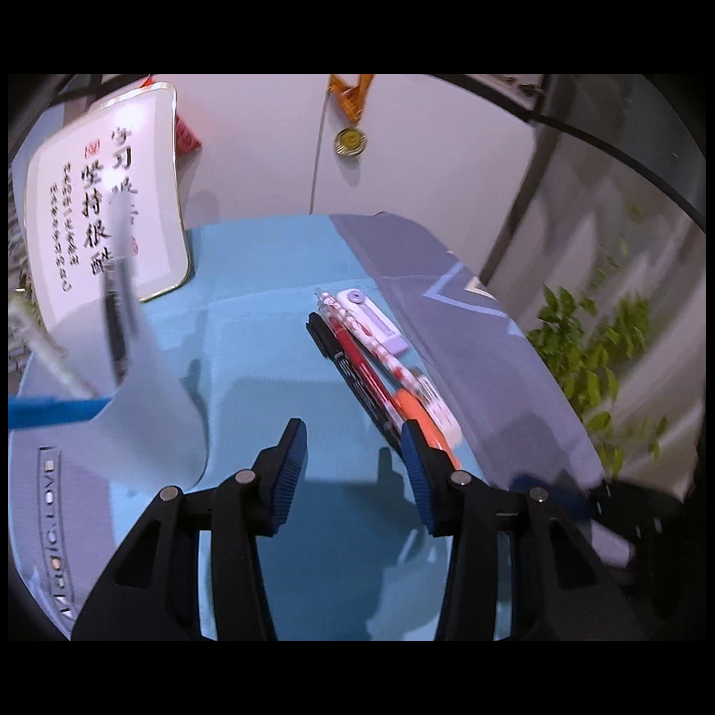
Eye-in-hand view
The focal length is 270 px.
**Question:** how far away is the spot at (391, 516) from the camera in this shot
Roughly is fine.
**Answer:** 134 millimeters

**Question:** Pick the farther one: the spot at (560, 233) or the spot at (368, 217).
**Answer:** The spot at (560, 233)

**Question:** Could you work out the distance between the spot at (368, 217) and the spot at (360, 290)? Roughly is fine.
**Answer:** 201 millimeters

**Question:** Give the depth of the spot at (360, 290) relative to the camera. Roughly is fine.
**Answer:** 253 millimeters

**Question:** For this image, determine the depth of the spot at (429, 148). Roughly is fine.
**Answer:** 424 millimeters

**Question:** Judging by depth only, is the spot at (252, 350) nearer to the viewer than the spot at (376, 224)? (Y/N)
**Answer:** Y

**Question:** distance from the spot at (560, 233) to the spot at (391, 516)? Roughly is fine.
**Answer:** 785 millimeters

